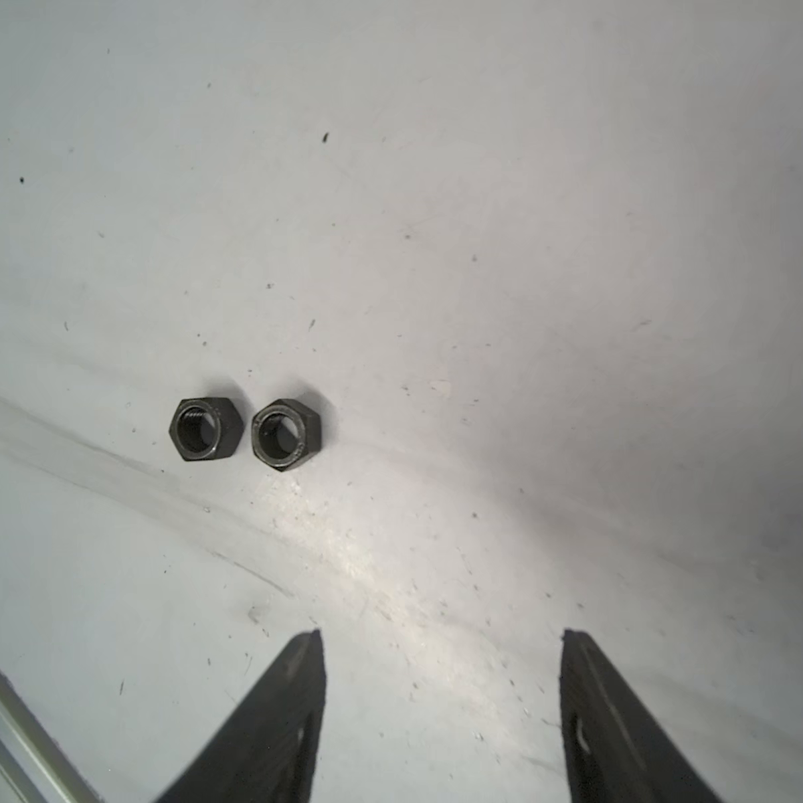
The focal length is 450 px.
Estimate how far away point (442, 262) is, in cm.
17.1
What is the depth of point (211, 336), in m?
0.185
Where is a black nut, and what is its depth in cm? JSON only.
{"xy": [286, 422], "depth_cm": 17.8}
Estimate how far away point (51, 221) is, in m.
0.197
